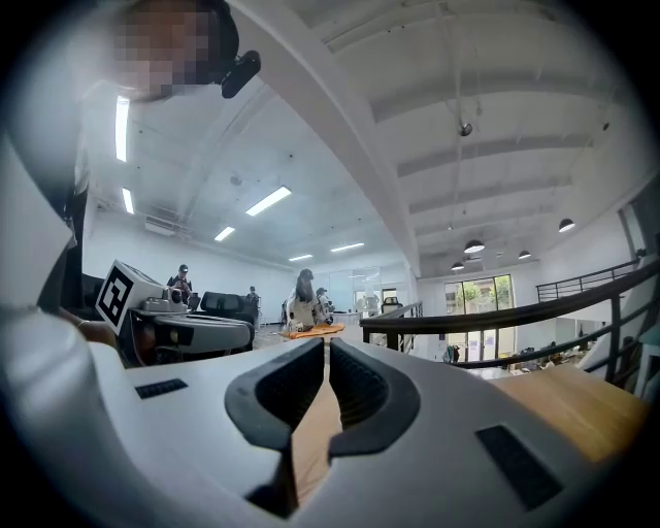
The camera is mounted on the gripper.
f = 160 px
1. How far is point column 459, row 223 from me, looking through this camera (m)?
about 4.605m
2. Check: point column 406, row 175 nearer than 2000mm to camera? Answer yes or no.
no
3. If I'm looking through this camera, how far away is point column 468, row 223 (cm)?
about 450.0cm
